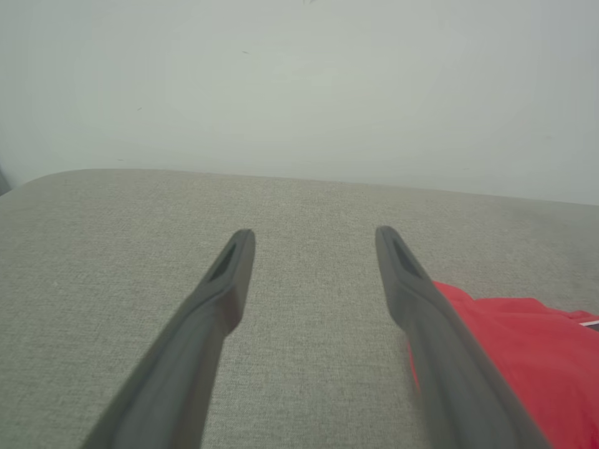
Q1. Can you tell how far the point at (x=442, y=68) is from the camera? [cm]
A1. 55.0 cm from the camera.

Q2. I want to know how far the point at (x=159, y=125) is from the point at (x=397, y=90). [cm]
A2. 48.8 cm or so.

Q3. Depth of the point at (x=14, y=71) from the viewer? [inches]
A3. That's 23.8 in.

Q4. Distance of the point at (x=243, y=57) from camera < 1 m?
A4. yes

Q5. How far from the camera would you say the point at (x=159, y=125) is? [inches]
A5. 25.5 in from the camera.

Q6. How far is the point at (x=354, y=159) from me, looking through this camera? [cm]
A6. Looks like 66.4 cm.

